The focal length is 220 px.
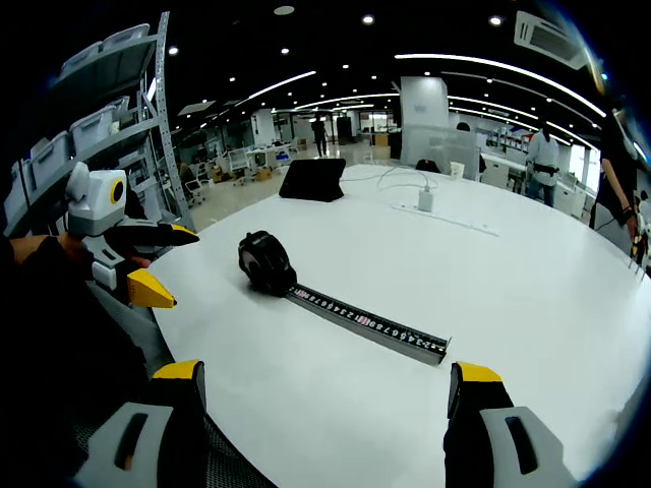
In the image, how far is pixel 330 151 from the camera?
4333mm

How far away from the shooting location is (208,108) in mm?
3736

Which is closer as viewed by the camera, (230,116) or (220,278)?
(220,278)

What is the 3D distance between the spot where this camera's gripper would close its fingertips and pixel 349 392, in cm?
9.0

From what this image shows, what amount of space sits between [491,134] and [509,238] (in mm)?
6025

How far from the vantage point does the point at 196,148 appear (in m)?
4.34

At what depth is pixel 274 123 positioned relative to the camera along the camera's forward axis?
465.8cm

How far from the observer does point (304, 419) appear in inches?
6.25

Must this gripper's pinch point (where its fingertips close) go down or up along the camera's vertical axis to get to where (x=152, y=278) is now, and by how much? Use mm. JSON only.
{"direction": "up", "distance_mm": 46}

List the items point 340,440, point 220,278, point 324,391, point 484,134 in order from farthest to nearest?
point 484,134 → point 220,278 → point 324,391 → point 340,440

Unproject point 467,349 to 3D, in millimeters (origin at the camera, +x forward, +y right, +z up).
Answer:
(196, 161, -105)

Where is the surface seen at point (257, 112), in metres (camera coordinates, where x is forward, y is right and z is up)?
(4.457, -1.842, 3.820)

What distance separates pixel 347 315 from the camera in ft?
0.83

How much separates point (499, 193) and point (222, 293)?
102.2 centimetres

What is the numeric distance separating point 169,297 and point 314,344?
16.3cm

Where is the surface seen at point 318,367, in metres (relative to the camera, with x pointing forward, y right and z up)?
(0.207, -0.010, -0.115)

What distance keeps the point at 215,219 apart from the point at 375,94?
499.6cm

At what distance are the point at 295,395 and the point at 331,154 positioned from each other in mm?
4734

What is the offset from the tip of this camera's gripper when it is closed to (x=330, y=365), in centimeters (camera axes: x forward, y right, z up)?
(8.3, -0.2, -5.2)

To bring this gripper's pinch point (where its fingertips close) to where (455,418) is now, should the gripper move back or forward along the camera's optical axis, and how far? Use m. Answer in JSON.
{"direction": "back", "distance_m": 0.065}

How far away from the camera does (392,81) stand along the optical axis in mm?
3923

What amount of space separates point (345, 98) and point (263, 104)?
2.12 m

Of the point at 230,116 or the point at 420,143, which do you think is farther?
the point at 230,116

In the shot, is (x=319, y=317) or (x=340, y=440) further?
(x=319, y=317)

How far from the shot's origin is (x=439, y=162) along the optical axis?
101.2cm

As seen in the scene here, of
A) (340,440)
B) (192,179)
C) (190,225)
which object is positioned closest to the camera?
(340,440)

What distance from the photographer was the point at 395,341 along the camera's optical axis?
0.21m
